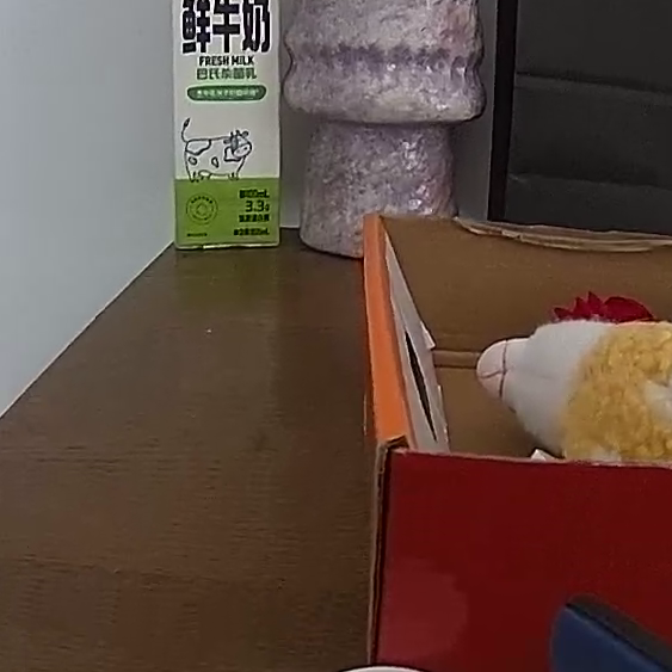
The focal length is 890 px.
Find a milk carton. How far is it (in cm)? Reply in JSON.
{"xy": [227, 54], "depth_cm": 57.0}
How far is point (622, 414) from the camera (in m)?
0.246
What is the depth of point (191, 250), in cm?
62.0
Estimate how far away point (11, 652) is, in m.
0.232
